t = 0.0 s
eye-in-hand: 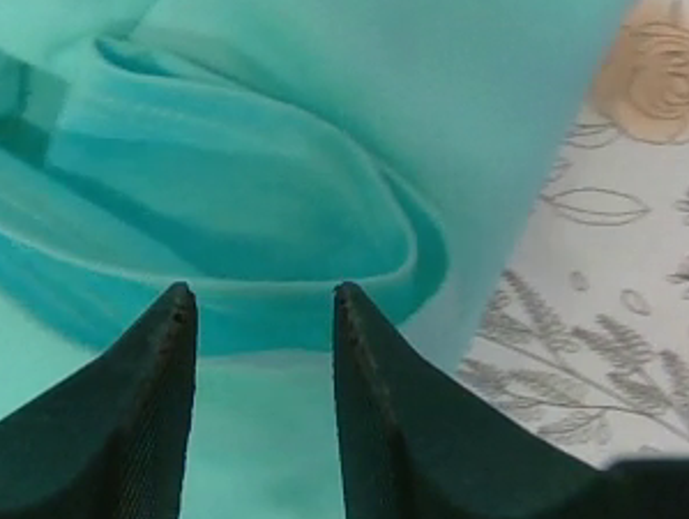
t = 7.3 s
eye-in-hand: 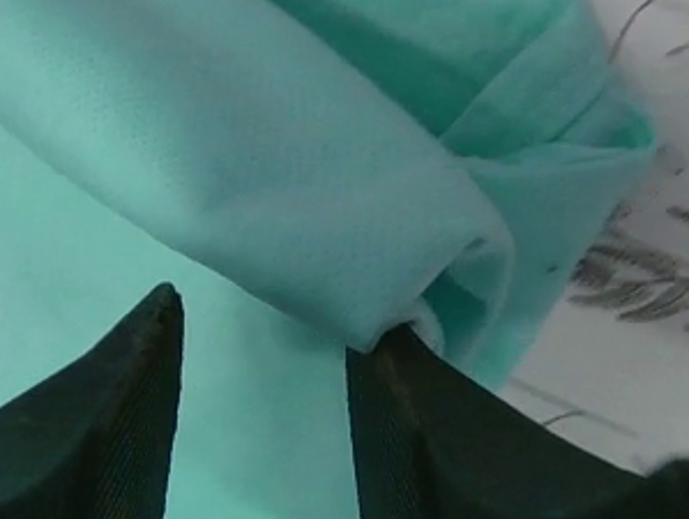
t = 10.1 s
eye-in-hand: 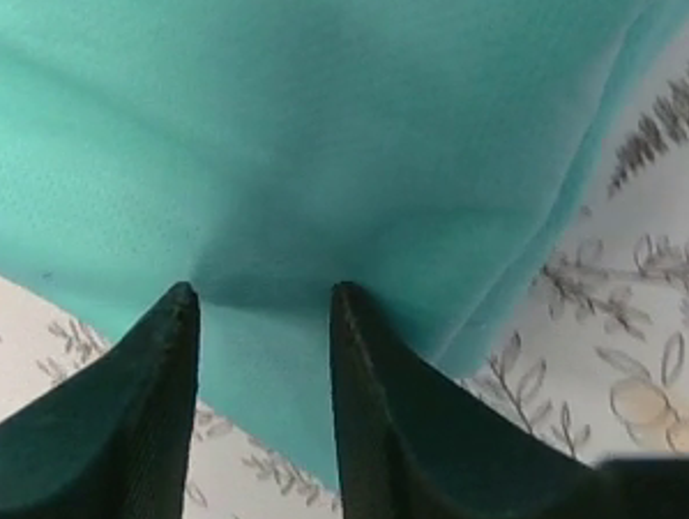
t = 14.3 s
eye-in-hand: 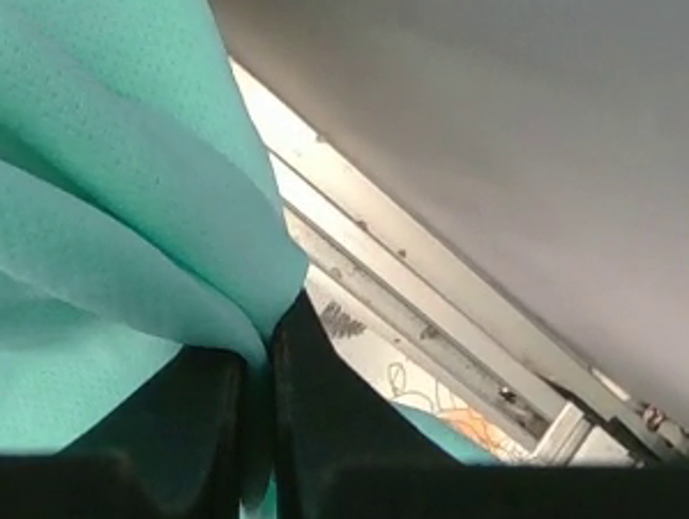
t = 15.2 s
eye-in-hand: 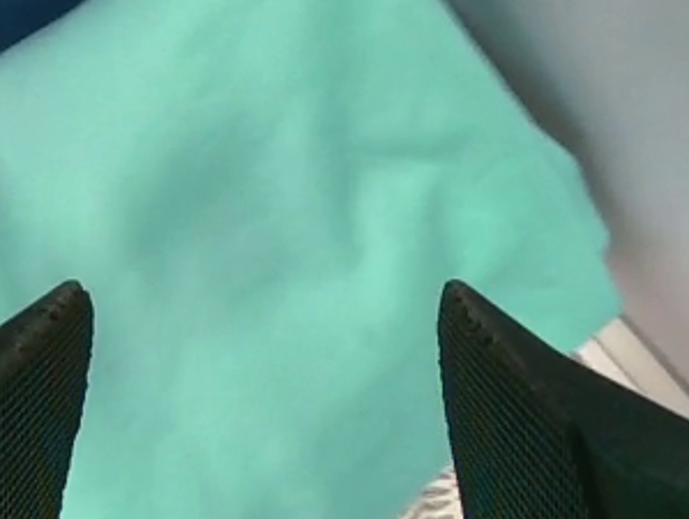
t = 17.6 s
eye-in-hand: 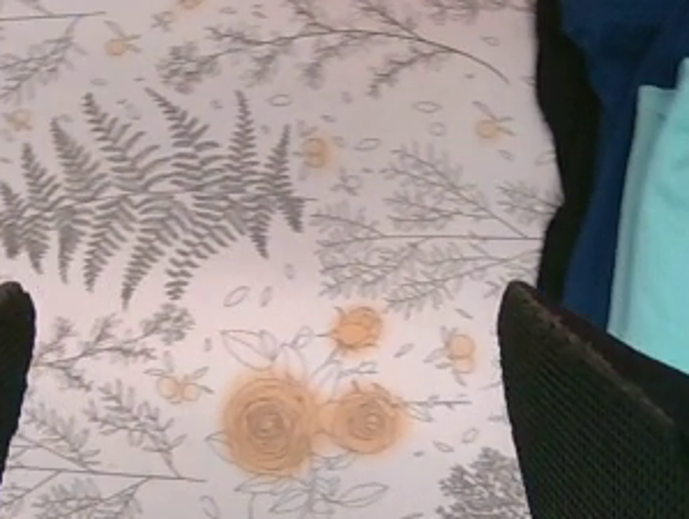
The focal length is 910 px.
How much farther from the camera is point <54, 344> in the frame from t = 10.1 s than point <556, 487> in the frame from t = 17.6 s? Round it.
3 inches

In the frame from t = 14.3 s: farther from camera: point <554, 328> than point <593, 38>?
Yes

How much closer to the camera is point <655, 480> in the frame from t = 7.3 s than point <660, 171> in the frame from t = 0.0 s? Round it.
7 inches

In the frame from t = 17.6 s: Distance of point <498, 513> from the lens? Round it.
16 inches

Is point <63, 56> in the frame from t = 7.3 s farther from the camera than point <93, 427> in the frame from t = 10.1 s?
Yes

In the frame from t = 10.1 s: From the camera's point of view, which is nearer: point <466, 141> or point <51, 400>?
Point <51, 400>

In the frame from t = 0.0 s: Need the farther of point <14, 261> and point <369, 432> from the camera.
Point <14, 261>

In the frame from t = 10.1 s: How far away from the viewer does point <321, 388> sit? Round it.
6 inches

